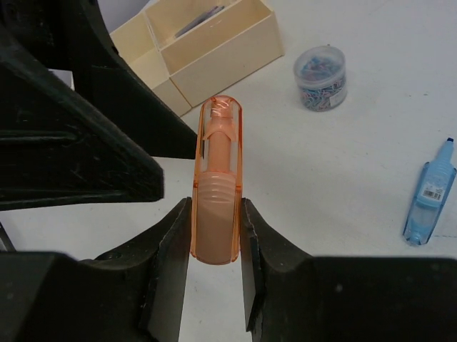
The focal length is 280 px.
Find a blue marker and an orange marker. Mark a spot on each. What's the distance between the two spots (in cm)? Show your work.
Blue marker: pixel (438, 172), depth ≈ 26.2 cm
Orange marker: pixel (218, 176), depth ≈ 13.6 cm
Offset across the image ≈ 20.4 cm
Depth offset = 26.2 − 13.6 = 12.6 cm
Total distance = √(offset across the image² + depth offset²) = √(20.4² + 12.6²) = 24.0 cm
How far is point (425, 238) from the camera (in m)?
0.246
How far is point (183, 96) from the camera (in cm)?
42.1
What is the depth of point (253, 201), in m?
0.336
